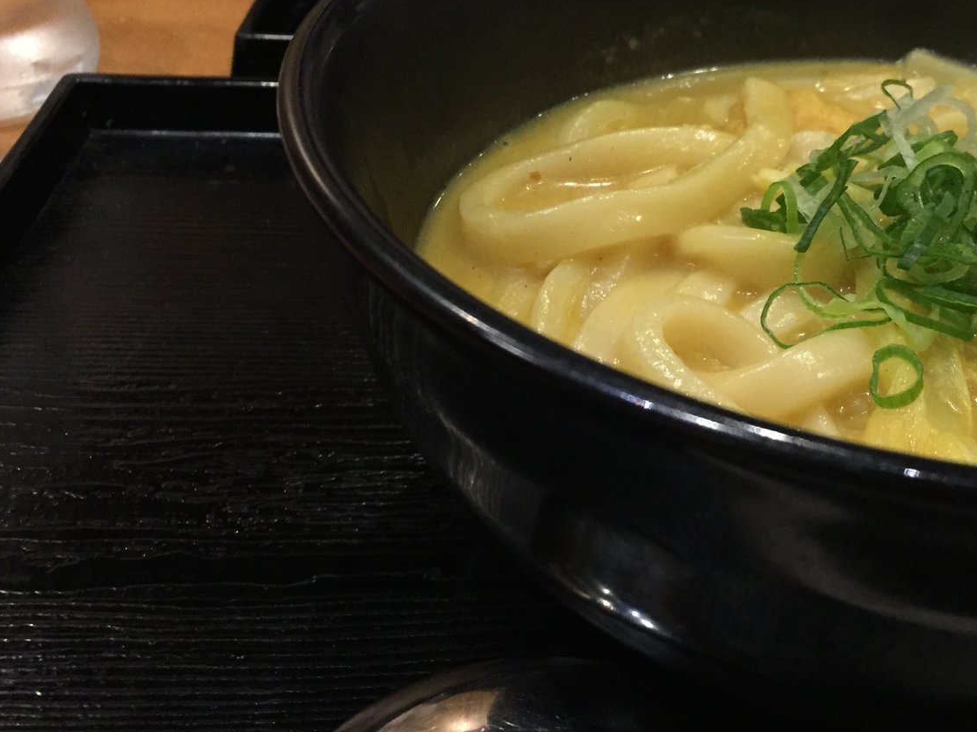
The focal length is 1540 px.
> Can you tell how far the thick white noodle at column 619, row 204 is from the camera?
about 22.1 centimetres
